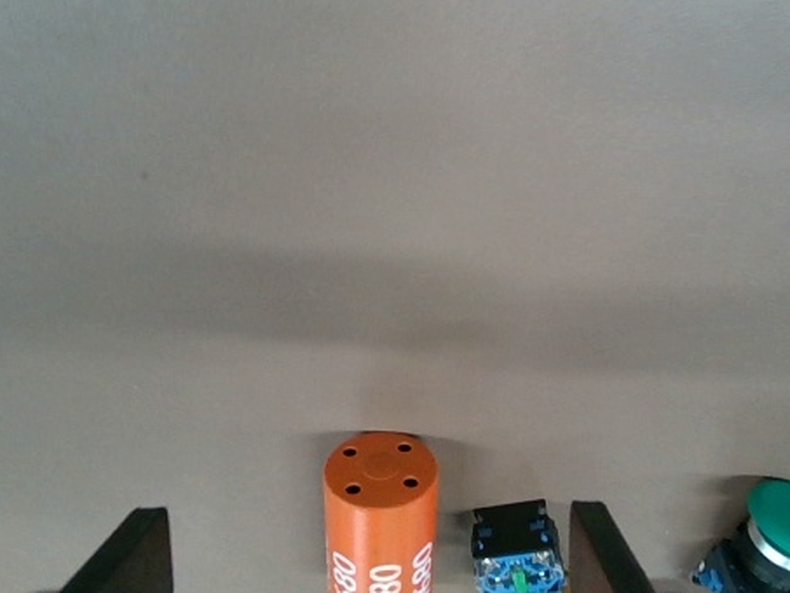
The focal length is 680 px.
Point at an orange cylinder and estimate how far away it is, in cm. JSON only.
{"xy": [382, 475], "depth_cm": 26.3}
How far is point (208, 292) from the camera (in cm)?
25.9
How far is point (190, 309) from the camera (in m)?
0.263
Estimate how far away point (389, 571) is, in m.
0.262
